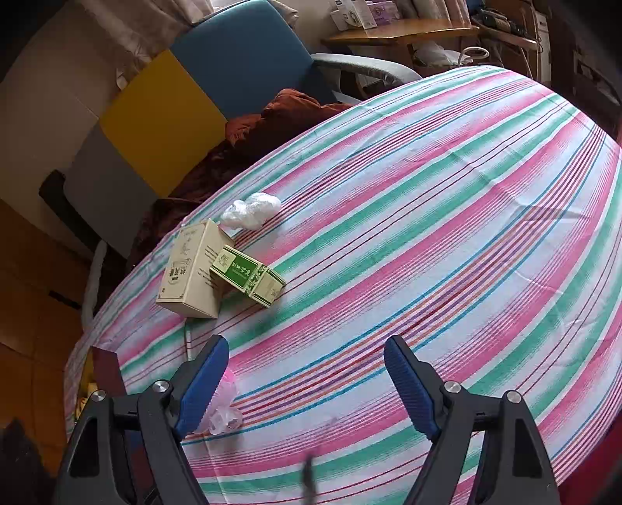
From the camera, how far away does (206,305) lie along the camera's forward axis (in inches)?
8.78

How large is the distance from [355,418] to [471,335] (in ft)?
0.331

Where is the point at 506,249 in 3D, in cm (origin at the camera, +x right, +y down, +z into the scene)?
(16.4, -1.8, 14.3)

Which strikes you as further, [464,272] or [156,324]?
[156,324]

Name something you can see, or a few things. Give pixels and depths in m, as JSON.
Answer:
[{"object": "smaller green-and-cream box", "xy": [249, 278], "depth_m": 0.203}, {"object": "tall cream box", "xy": [193, 272], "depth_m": 0.212}, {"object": "crumpled white plastic wad", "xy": [251, 212], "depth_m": 0.244}]

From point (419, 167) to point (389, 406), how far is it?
0.224m

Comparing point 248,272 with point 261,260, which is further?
point 261,260

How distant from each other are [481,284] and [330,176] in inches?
7.71

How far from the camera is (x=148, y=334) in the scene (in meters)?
0.278

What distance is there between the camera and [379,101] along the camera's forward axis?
29.3 centimetres

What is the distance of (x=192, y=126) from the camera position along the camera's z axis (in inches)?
24.98

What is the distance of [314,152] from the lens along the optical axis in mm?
290

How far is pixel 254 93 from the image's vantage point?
621 millimetres

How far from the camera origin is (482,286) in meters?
0.143

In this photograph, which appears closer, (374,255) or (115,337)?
(374,255)

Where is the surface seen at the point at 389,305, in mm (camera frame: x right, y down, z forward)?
(64, 26, 172)

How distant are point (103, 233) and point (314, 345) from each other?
3.603 feet

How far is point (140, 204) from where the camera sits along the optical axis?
0.756 metres
